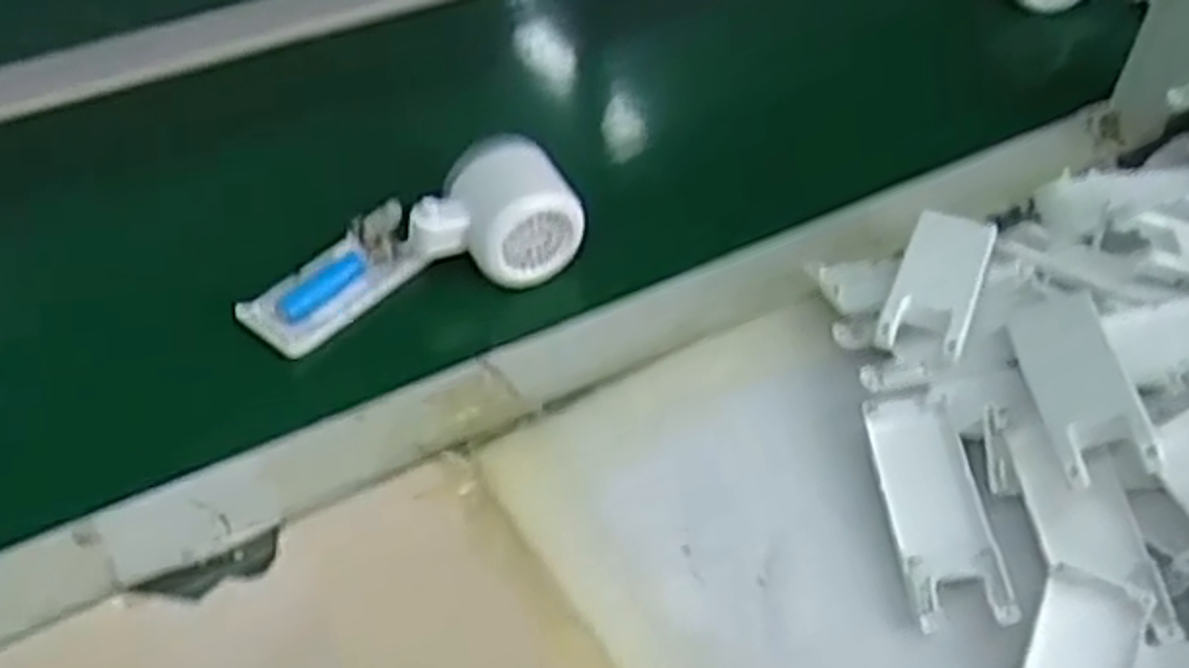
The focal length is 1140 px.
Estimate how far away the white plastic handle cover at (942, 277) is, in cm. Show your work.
Opposite edges: (931, 210), (889, 351)
Physical size ≈ 7.2 cm
Apparent size = √((931 - 889)² + (351 - 210)²) = 147 px
Distance from the camera = focal length × physical size / apparent size = 1140 × 7.2 / 147 = 55.8 cm
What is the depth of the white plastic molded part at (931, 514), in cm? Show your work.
Opposite edges: (920, 397), (1000, 624)
Physical size ≈ 10.3 cm
Apparent size = √((1000 - 920)² + (624 - 397)²) = 241 px
Distance from the camera = focal length × physical size / apparent size = 1140 × 10.3 / 241 = 48.7 cm
